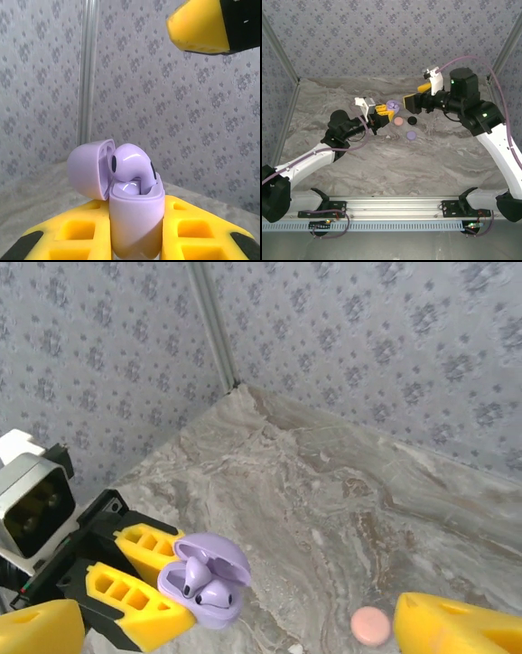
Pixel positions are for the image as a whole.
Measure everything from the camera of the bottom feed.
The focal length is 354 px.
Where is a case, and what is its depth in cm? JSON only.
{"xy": [219, 612], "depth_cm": 18.3}
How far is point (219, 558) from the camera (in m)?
0.190
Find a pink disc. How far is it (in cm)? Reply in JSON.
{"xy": [369, 624], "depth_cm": 44.9}
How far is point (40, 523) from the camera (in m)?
0.184
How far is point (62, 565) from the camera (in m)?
0.207
